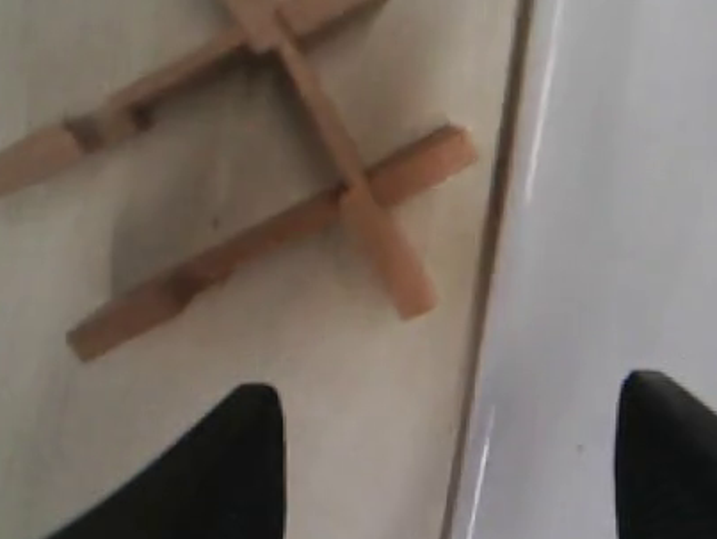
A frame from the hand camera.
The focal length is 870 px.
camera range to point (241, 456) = 98 mm.
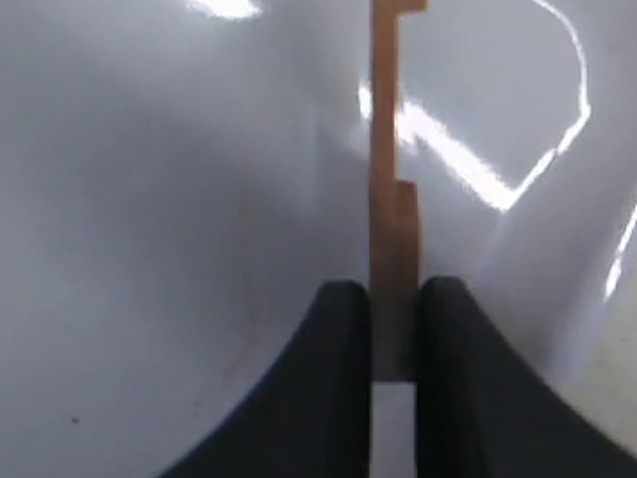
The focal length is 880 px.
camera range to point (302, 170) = 140 mm.
